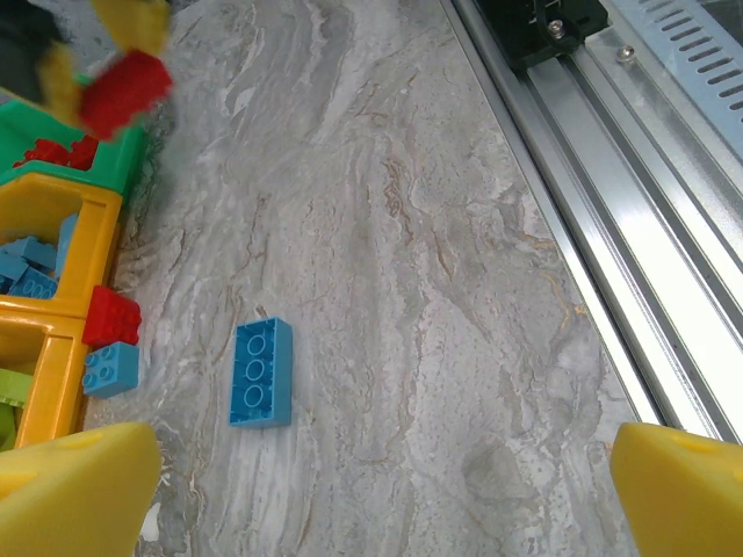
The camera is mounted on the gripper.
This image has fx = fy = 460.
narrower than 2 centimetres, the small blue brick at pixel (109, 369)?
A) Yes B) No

B) No

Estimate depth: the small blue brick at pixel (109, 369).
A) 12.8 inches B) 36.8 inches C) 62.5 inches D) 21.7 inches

A) 12.8 inches

